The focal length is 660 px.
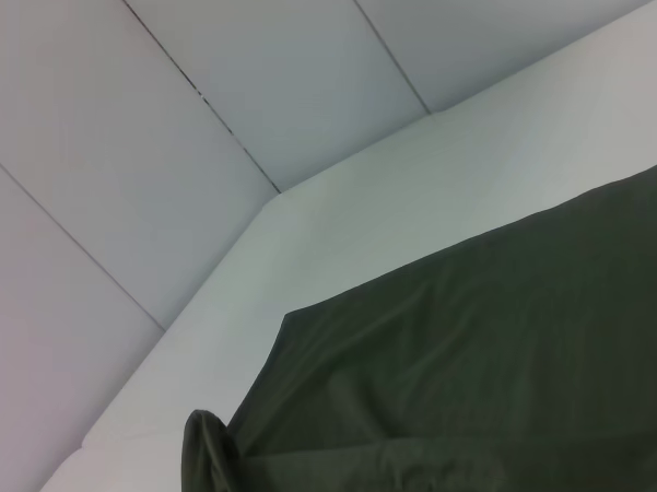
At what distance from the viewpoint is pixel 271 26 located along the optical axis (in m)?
1.075

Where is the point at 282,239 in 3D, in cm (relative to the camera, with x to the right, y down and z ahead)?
(-7.2, -0.9, 103.7)

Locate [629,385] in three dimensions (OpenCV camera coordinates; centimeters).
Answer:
(16.6, 7.7, 36.7)

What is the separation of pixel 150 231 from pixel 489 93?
584 millimetres

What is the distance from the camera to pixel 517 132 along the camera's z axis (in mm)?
765

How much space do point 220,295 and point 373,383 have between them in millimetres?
531

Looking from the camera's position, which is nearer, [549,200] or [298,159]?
[549,200]

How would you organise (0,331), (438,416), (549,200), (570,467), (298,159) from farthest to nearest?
(298,159), (0,331), (549,200), (438,416), (570,467)

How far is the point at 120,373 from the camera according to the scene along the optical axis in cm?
101.9

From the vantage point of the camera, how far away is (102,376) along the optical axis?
99.7 centimetres

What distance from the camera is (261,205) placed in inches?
50.86

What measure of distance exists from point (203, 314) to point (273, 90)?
1.359 ft

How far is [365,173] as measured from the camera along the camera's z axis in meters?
1.025

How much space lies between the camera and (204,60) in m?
1.183

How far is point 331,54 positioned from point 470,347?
2.253 feet

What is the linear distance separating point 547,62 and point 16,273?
2.573 feet

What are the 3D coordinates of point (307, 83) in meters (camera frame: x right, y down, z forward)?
(-0.035, -0.272, 1.114)

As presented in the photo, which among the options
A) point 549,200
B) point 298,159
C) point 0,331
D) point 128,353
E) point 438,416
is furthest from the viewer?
point 298,159

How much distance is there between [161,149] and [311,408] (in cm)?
72.3

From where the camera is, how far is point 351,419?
517 millimetres

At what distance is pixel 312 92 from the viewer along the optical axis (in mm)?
1122

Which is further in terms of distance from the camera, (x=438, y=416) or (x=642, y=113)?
(x=642, y=113)

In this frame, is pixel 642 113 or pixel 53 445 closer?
pixel 642 113
